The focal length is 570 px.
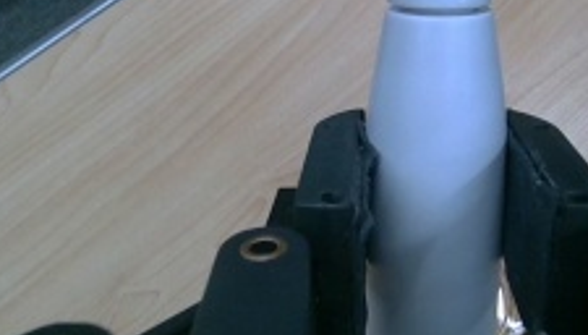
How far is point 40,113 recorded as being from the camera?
38.4cm

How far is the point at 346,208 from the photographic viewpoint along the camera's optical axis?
0.246ft

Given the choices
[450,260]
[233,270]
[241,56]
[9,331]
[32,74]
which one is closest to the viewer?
[233,270]

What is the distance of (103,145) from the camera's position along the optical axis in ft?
1.199

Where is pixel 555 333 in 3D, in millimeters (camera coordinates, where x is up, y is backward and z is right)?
(-23, -77, 37)

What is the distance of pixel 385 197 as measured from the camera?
93 mm

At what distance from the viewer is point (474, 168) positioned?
0.288ft

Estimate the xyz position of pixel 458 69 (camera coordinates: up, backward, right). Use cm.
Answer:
(1.5, -8.4, 2.5)

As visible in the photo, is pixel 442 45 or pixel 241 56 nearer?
pixel 442 45

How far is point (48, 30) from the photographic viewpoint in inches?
48.53

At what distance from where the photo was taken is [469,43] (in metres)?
0.083

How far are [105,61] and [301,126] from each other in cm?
14.4

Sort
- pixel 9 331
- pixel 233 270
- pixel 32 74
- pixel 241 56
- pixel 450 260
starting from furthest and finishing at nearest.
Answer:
1. pixel 32 74
2. pixel 241 56
3. pixel 9 331
4. pixel 450 260
5. pixel 233 270

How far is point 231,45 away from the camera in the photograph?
37.7 cm

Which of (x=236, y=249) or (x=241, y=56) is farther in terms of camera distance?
(x=241, y=56)

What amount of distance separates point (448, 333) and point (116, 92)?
1.063 feet

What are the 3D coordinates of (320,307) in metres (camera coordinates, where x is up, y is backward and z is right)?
(-0.019, -0.079, 0.004)

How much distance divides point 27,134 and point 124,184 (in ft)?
0.254

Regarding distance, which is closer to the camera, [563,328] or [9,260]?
[563,328]

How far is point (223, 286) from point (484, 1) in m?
0.057

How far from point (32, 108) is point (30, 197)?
2.44 inches

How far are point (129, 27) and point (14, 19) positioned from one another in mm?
998

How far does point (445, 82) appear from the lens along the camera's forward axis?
3.32 inches
